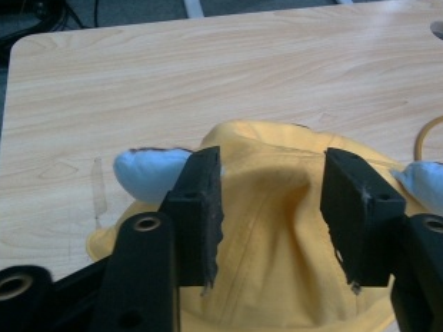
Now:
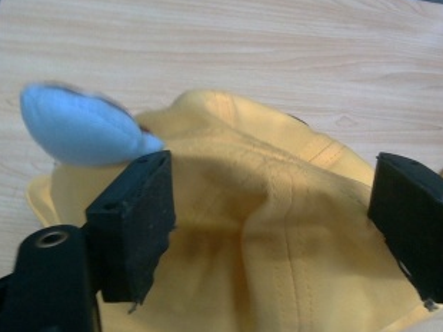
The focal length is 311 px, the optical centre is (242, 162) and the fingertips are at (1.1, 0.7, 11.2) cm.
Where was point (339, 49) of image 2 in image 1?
[302, 60]
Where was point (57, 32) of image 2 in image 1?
[62, 107]
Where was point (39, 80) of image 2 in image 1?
[59, 152]
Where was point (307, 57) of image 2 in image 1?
[279, 74]
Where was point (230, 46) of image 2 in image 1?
[212, 81]
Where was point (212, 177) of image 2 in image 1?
[261, 185]
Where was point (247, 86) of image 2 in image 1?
[237, 110]
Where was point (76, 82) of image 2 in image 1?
[91, 145]
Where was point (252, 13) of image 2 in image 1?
[220, 50]
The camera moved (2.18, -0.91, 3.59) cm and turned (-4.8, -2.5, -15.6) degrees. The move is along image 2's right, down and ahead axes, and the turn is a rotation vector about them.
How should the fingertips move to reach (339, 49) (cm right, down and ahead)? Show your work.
Same point in image 1: (302, 60)
Lens distortion: small
Without the rotation = (302, 60) rotated by (4.8, 2.5, 15.6) degrees = (348, 52)
Parallax in x = 348 - 339 = 9 px, too small to triangulate
Depth by eye ~ 32.5 cm
Right of the camera = (x - centre x) * depth / focal length = (339 - 242) * 32.5 / 311 = 10.1 cm
Down from the camera = (y - centre y) * depth / focal length = (49 - 162) * 32.5 / 311 = -11.8 cm
Offset = (right, down, depth) - fingertips = (10.1, -11.8, 32.5) - (1.1, 0.7, 11.2) = (9.0, -12.5, 21.3) cm
Is that point where the fingertips would close? no
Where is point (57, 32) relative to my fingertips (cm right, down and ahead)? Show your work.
Same point in image 1: (62, 107)
Lens distortion: small
Without the rotation = (62, 107) rotated by (4.8, 2.5, 15.6) degrees = (100, 36)
Parallax in x = 100 - 57 = 43 px
Pixels from centre = 100 - 242 = -142 px
Depth = (focal length * move right - pixels from centre * move ahead) / parallax = (311 * 2.18 - (-142) * 3.59) / 43 = (677.98 - (-509.78)) / 43 = 1187.76 / 43 = 27.6 cm
Right of the camera ~ -16.6 cm
Down from the camera ~ -11.8 cm
Offset = (right, down, depth) - fingertips = (-16.6, -11.8, 27.6) - (1.1, 0.7, 11.2) = (-17.7, -12.5, 16.4) cm
Is that point where the fingertips would close? no
